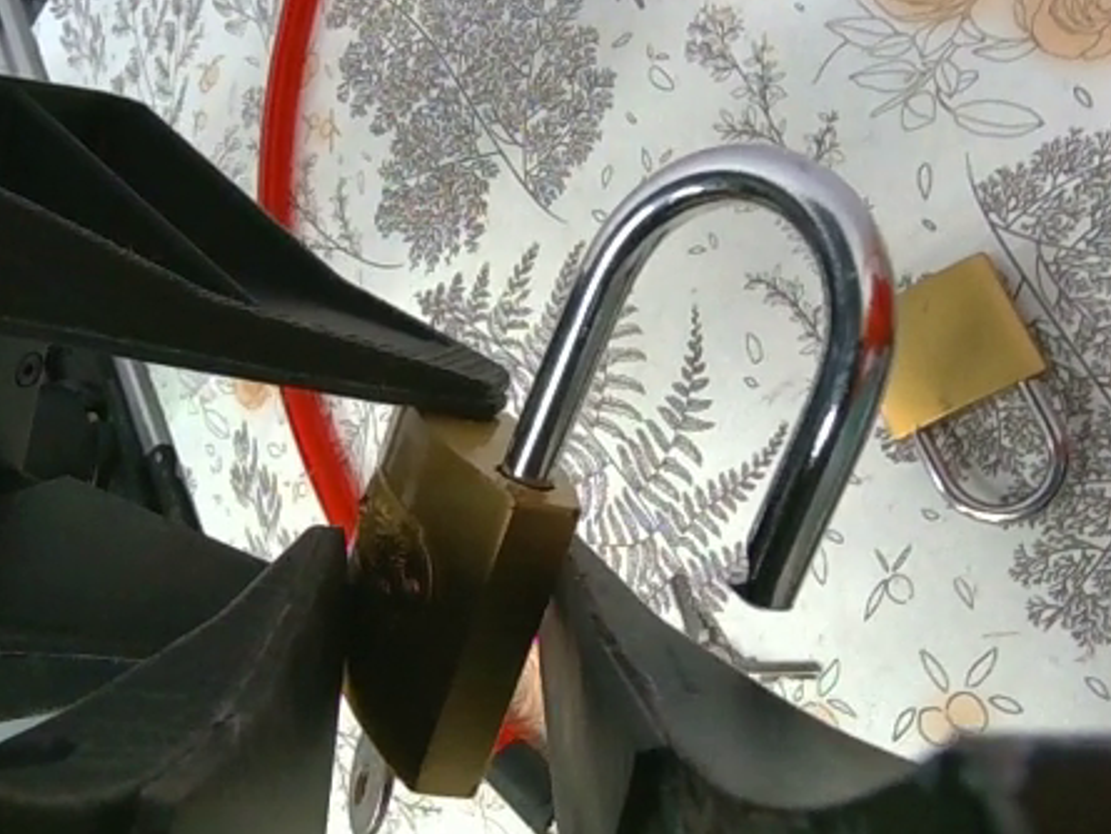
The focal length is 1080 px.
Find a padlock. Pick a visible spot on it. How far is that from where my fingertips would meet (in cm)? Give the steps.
Where the fingertips would meet: at (443, 550), depth ≈ 14.9 cm
Padlock: at (972, 355), depth ≈ 24.2 cm
Ahead = object depth - fingertip depth = 24.2 - 14.9 = 9.3 cm
Right of the fingertips ≈ 11.9 cm
Down from the fingertips ≈ -3.2 cm
Distance = √(ahead² + right² + down²) = √(9.3² + 11.9² + (-3.2)²) = 15.4 cm
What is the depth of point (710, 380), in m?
0.30
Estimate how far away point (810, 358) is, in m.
0.28
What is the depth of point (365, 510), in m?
0.15
